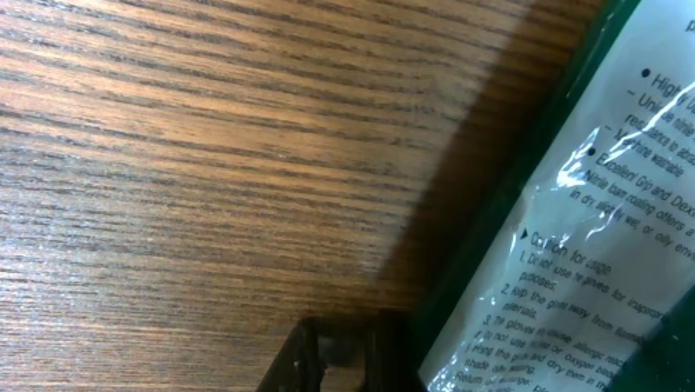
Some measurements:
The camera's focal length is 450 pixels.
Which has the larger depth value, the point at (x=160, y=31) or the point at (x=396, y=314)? Between the point at (x=160, y=31) and the point at (x=396, y=314), the more distant from the lens is the point at (x=396, y=314).
